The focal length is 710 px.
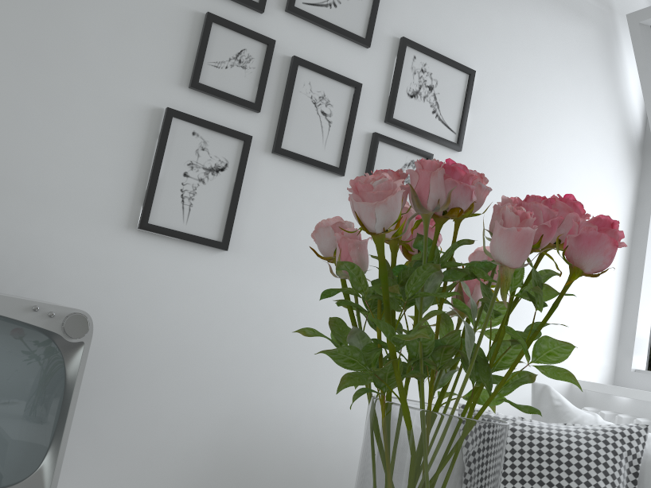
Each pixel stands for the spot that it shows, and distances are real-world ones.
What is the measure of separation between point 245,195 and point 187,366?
46 cm

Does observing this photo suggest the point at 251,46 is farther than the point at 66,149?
Yes

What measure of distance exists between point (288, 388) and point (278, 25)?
3.19 ft

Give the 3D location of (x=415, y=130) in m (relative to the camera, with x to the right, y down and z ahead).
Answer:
(0.27, -0.34, 2.10)

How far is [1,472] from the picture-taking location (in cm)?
119

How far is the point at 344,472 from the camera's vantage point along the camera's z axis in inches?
77.2

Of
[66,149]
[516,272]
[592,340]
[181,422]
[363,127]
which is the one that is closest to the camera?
[516,272]

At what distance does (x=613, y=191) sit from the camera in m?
2.57

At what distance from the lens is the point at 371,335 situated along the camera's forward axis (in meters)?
2.02

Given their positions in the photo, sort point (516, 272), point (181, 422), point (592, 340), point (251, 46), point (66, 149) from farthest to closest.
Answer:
point (592, 340) > point (251, 46) > point (181, 422) > point (66, 149) > point (516, 272)

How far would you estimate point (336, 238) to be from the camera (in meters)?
0.87

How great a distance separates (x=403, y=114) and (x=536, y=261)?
4.26 ft

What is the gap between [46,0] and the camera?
1.60 m

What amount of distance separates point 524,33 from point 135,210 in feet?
4.75

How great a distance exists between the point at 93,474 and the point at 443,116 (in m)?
1.39

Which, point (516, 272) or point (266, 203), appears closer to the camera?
point (516, 272)

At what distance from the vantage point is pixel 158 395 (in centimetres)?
170

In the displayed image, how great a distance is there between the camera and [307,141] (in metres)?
1.92

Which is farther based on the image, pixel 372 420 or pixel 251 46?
pixel 251 46

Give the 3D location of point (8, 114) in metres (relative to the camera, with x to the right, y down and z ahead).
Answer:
(-0.70, -0.29, 1.55)

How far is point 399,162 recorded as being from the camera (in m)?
2.07

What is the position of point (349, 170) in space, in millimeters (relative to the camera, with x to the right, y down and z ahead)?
(69, -208, 1998)

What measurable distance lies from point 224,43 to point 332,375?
3.06ft
